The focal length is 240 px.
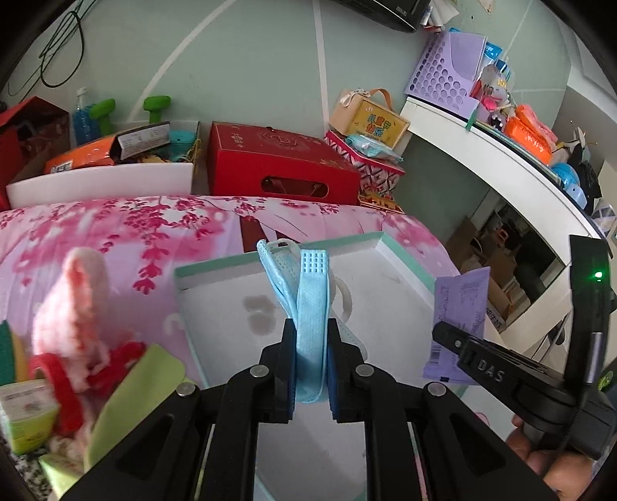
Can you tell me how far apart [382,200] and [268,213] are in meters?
0.395

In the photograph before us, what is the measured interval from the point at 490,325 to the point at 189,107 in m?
0.828

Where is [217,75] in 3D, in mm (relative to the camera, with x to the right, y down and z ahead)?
(-225, -476, 419)

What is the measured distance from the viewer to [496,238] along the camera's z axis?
4.910 feet

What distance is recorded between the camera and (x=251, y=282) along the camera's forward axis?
23.5 centimetres

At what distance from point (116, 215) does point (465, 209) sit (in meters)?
1.745

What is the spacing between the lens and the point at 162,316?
17.6 centimetres

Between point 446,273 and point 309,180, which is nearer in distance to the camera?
point 446,273

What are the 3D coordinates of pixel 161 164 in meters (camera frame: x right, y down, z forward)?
(-0.216, -0.150, 0.280)

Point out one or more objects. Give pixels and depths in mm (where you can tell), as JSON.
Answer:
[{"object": "white bin", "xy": [100, 180]}, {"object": "folded light-blue face mask", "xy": [308, 292], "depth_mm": 101}, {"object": "white desk", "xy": [493, 153], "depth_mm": 388}, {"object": "light-green cloth", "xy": [142, 381], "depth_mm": 122}, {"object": "red gift box", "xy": [278, 162], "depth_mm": 418}, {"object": "purple packet", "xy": [458, 320], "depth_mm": 167}]

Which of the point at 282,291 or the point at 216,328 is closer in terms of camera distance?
the point at 282,291

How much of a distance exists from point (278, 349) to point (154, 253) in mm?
200

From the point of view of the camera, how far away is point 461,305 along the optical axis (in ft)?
0.545

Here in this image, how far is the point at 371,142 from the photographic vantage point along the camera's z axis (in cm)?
53.4

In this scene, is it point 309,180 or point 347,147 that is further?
point 347,147

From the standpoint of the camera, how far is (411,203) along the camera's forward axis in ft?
3.515

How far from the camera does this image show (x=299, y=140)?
1.839 feet

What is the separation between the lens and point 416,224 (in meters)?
0.481
